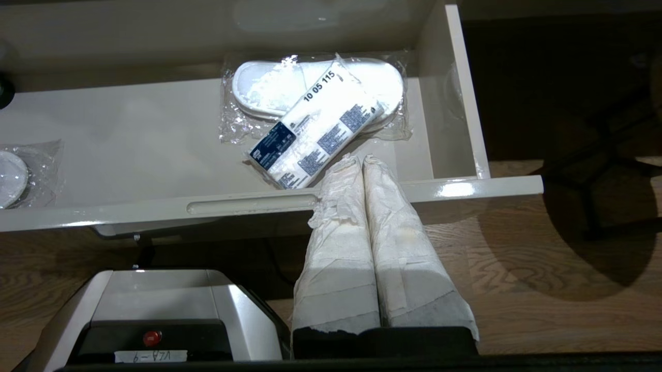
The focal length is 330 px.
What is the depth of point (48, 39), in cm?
48.7
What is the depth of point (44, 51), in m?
0.514
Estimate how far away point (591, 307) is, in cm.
87.5
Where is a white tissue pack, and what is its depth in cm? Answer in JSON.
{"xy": [336, 109], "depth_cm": 48.4}
